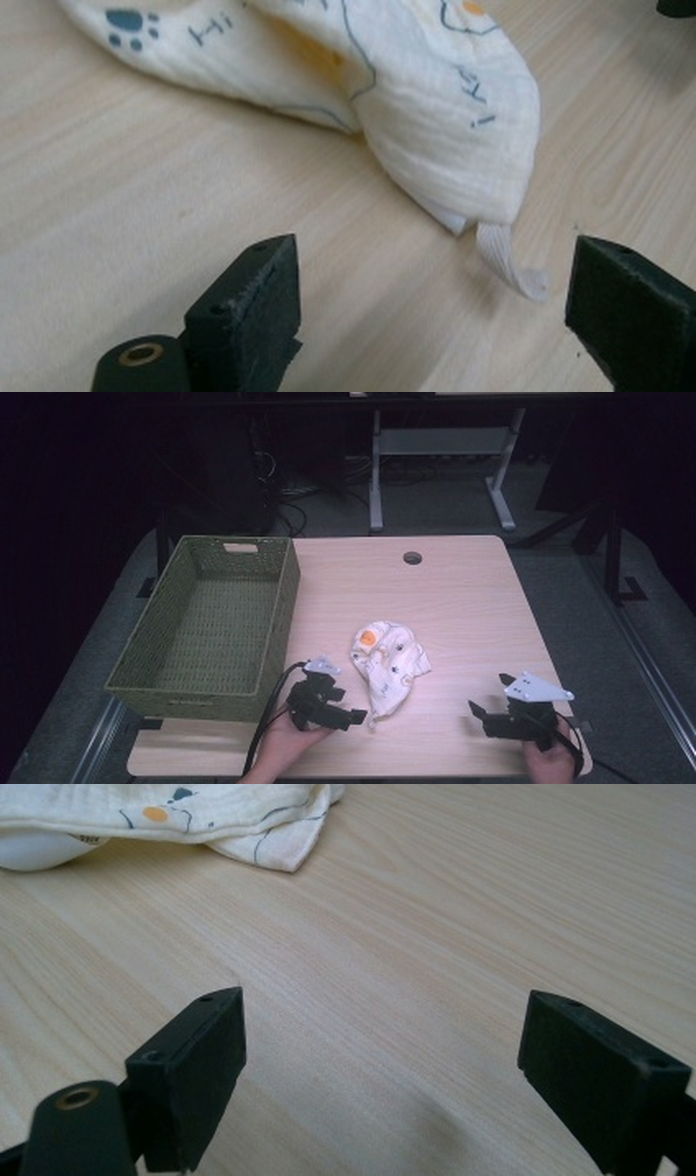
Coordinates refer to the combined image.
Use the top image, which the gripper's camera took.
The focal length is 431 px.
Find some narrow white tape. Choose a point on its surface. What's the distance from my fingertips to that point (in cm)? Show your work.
Where the fingertips would meet: at (434, 265), depth ≈ 11.4 cm
Narrow white tape: at (510, 264), depth ≈ 14.3 cm
Forward = object depth − fingertip depth = 14.3 − 11.4 = 2.9 cm
Right of the fingertips ≈ 2.8 cm
Down from the fingertips ≈ 0.1 cm
Distance = √(forward² + right² + down²) = √(2.9² + 2.8² + 0.1²) = 4.0 cm
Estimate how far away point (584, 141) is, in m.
0.195
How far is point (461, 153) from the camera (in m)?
0.132
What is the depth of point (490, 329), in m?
0.143
